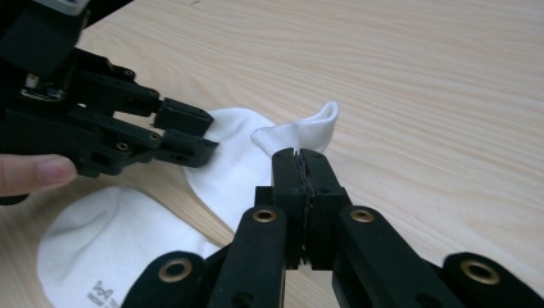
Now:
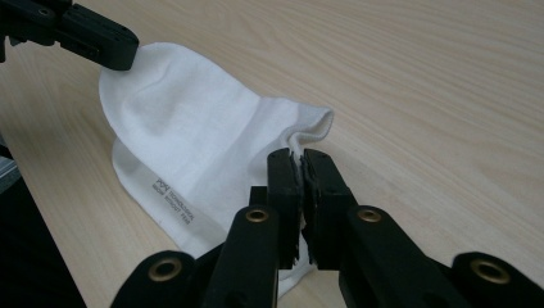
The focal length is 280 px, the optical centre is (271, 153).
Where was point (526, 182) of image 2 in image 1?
[520, 234]
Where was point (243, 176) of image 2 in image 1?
hidden
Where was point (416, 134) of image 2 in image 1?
[391, 189]
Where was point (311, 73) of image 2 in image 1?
hidden
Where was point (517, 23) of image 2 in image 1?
[465, 63]
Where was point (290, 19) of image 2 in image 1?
[243, 76]
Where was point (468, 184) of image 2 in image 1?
[459, 243]
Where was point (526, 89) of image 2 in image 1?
[491, 127]
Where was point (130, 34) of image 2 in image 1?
moved
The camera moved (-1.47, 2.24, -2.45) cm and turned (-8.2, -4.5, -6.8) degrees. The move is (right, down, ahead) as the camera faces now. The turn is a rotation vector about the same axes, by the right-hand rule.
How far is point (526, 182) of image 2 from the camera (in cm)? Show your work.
Same point in image 1: (520, 234)
Lens distortion: small
Corrected for the turn = (520, 234) rotated by (8.2, 4.5, 6.8) degrees = (541, 227)
Disparity in y = 227 − 182 = 45 px
Pixels from centre = 227 − 153 = 74 px
Depth = (focal length × move down − pixels from centre × move ahead) ÷ disparity = (280 × 2.24 − 74 × (-2.45)) ÷ 45 = (627.2 − (-181.3)) ÷ 45 = 808.5 ÷ 45 = 18.0 cm
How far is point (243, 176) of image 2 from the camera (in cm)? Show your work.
Same point in image 1: hidden, so can't triangulate
Estimated depth ≈ 14.2 cm
